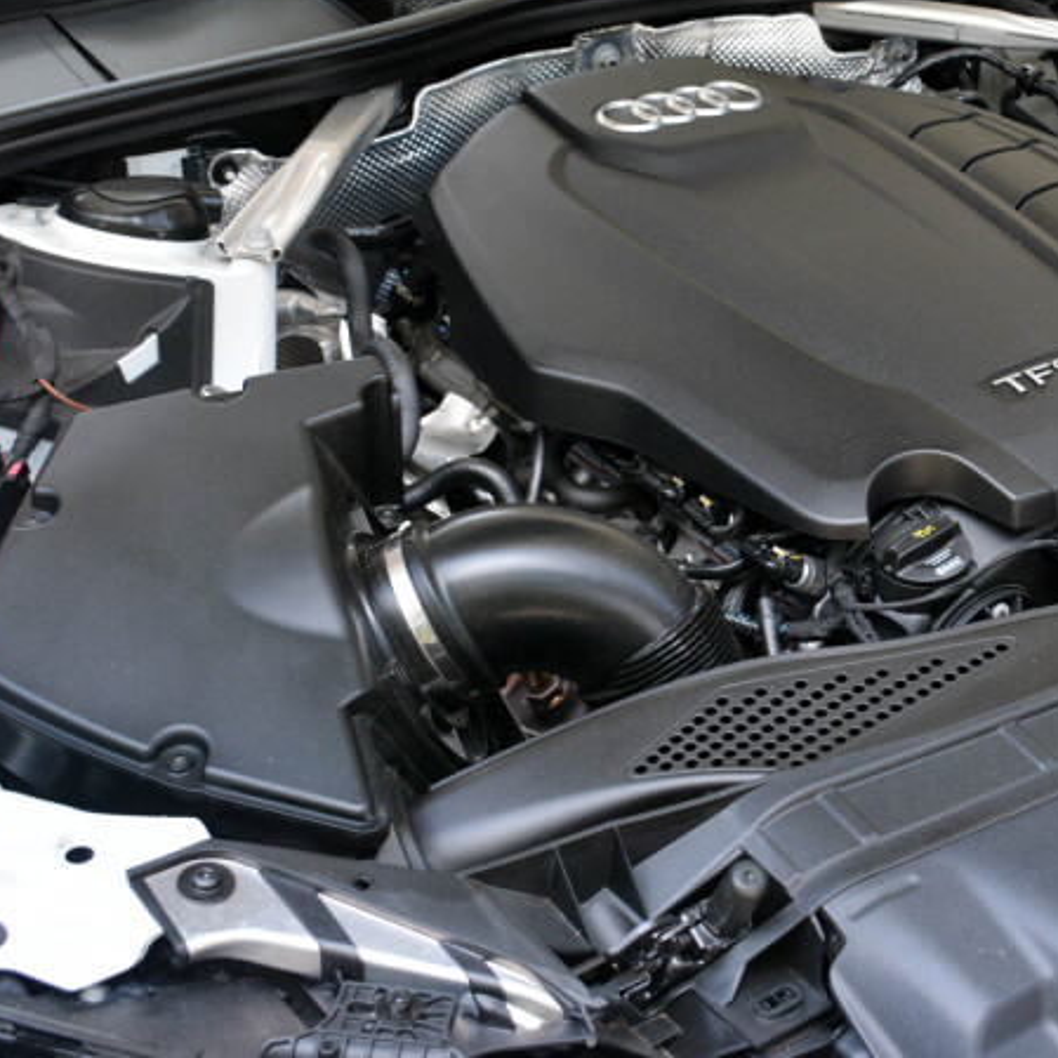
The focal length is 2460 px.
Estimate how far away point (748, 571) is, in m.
1.614
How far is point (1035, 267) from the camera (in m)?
1.702
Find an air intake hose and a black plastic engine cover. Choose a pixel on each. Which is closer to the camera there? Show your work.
Air intake hose: at (538, 604), depth ≈ 148.1 cm
Black plastic engine cover: at (856, 300), depth ≈ 164.2 cm
Depths: 148.1 < 164.2
Closer: air intake hose
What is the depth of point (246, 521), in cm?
145.9
